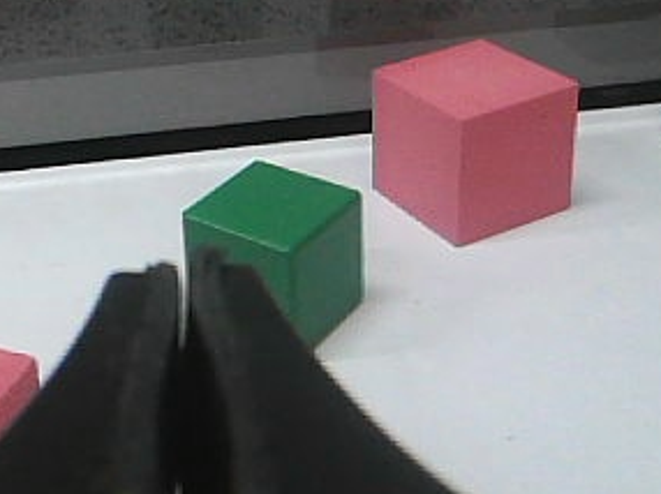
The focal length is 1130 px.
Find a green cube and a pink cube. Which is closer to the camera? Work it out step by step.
Green cube: at (283, 222), depth ≈ 40.4 cm
Pink cube: at (472, 121), depth ≈ 44.8 cm
Depths: 40.4 < 44.8
Closer: green cube
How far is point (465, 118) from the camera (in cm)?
44.7
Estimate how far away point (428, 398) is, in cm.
38.7
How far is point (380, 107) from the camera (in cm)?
49.4
